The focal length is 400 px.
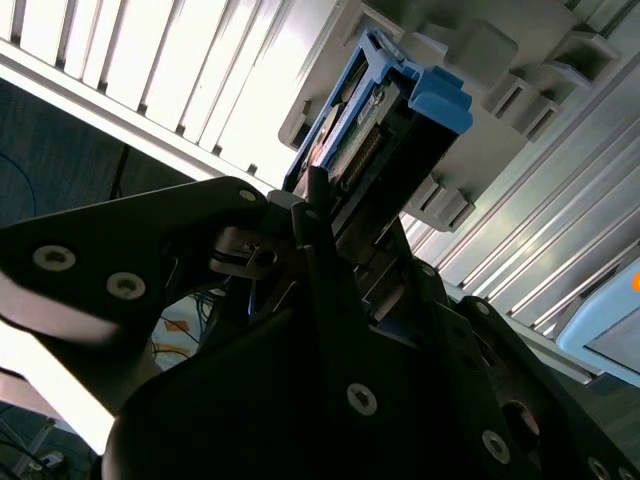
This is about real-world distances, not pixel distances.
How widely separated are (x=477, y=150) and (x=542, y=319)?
0.835 feet

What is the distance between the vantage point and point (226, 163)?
405 millimetres

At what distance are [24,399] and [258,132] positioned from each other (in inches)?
13.18

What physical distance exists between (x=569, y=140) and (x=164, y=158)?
398 millimetres

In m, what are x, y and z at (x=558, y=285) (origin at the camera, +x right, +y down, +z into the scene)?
(0.281, 0.056, 0.461)

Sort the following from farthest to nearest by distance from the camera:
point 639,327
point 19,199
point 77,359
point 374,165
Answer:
point 19,199, point 639,327, point 374,165, point 77,359

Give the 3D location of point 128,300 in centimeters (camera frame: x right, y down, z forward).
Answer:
(-3.3, 1.1, 6.8)

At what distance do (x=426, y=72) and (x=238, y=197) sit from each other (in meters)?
0.06

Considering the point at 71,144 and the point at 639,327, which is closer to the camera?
the point at 639,327

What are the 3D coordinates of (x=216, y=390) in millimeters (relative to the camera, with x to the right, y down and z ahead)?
(-17, 25, 64)

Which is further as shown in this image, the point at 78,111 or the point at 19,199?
the point at 19,199

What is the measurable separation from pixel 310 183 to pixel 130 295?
0.08 m

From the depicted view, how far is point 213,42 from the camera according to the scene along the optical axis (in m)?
0.35

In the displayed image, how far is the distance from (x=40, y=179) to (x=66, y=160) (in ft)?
0.44

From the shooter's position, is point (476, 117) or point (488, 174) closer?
point (476, 117)

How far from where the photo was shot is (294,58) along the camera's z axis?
0.35 m

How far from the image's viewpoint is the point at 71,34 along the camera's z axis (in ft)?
1.14

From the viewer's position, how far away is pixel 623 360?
0.48m

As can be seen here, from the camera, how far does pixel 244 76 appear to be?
0.36 metres

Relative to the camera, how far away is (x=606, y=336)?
45.5 cm

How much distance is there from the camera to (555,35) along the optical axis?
0.32 metres

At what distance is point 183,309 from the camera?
4.677ft

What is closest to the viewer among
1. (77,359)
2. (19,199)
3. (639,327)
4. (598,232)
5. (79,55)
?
(77,359)
